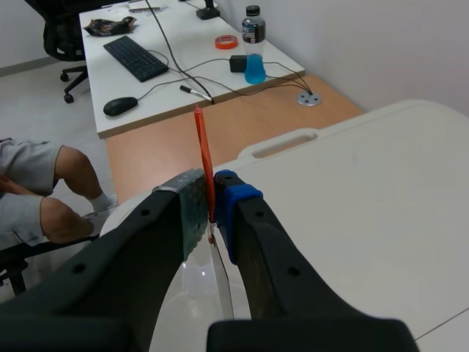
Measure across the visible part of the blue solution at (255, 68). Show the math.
True span ≈ 8.8 cm
Endpoints: (255, 54), (255, 83)
Apparent span = 83 − 54 = 29 px
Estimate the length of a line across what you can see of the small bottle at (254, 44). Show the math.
True span ≈ 5.7 cm
Endpoints: (245, 44), (264, 44)
Apparent span = 264 − 245 = 19 px
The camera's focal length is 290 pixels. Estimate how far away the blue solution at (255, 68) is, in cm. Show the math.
Distance = focal length × true span / apparent span = 290 × 8.8 / 29 = 88.0 cm
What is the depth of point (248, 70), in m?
0.914
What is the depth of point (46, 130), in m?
2.045
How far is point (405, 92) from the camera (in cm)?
65.4
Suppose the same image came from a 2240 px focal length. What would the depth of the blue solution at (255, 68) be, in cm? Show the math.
Distance = focal length × true span / apparent span = 2240 × 8.8 / 29 = 679.7 cm
